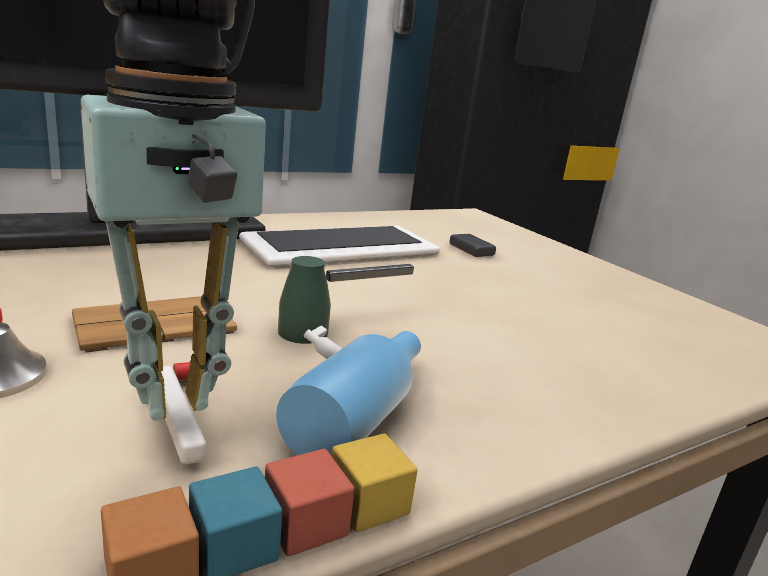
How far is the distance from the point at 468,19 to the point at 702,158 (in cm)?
157.0

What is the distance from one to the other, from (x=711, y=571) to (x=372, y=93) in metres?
3.130

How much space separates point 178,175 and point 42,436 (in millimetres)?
306

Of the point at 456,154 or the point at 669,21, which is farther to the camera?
the point at 669,21

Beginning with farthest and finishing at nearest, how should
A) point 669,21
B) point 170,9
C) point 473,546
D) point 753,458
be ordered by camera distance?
1. point 669,21
2. point 753,458
3. point 473,546
4. point 170,9

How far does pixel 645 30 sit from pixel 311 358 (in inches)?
144.95

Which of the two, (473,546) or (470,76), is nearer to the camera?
(473,546)

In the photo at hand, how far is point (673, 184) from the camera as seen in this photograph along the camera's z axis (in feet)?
11.426

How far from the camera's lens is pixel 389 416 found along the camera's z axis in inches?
25.08

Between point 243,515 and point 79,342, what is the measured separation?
39.3cm

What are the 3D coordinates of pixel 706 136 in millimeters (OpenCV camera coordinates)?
(1836, -862, 3289)

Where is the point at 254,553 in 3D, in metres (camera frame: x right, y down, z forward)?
(-0.094, 0.194, 0.422)

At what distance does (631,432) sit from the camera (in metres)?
0.664

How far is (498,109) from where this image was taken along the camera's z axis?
3.133 m

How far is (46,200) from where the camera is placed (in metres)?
2.900

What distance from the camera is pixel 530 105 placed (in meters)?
3.238

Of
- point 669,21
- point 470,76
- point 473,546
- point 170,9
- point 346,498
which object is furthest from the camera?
point 669,21

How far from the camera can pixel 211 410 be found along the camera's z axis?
609 mm

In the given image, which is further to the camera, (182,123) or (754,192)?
(754,192)

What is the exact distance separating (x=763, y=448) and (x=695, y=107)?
3.119 metres

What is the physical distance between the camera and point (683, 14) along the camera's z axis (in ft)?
10.952

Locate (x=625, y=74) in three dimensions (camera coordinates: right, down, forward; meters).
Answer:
(1.476, -1.305, 3.532)

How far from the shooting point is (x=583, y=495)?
23.50 inches
